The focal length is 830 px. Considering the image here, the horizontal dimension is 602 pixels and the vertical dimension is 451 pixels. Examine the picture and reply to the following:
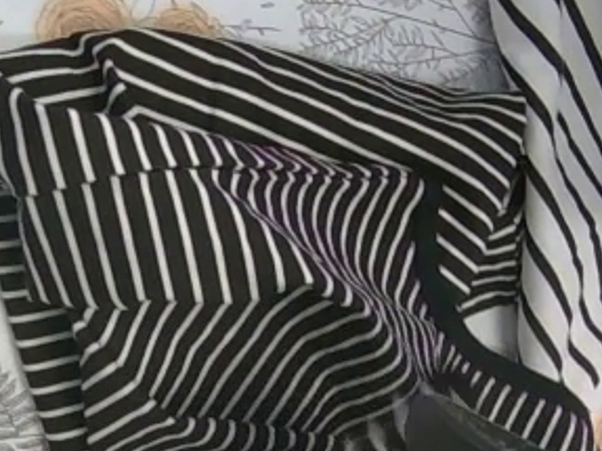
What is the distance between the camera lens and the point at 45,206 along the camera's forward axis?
0.273m

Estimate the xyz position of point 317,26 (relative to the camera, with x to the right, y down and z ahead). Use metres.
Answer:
(0.006, -0.086, 0.375)

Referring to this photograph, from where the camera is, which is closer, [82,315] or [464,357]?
[82,315]

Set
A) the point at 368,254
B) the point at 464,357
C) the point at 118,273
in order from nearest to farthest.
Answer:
the point at 118,273 < the point at 368,254 < the point at 464,357

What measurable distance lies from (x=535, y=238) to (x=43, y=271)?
0.782 feet

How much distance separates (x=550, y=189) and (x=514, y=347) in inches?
3.41

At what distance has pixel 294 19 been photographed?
369mm

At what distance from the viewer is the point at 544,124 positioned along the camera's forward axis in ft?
1.321

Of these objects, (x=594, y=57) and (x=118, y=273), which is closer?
(x=118, y=273)

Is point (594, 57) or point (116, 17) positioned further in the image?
point (594, 57)

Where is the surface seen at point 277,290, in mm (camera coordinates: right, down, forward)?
(-9, 24, 299)

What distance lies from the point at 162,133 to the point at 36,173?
0.154ft

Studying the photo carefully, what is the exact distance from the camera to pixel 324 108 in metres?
0.342

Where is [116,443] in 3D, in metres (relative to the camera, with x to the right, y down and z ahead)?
(-0.070, 0.083, 0.302)

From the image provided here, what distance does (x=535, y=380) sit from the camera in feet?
1.354

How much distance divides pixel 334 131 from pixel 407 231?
53mm

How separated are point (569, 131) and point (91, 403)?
26.4 centimetres

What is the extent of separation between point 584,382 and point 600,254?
72mm

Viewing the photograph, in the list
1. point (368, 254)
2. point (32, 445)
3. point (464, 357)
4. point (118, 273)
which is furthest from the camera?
point (464, 357)

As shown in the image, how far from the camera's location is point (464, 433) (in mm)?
128

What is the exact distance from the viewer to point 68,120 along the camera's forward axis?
275 mm

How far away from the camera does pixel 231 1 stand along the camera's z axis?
1.158ft

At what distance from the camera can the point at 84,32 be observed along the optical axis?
315 millimetres
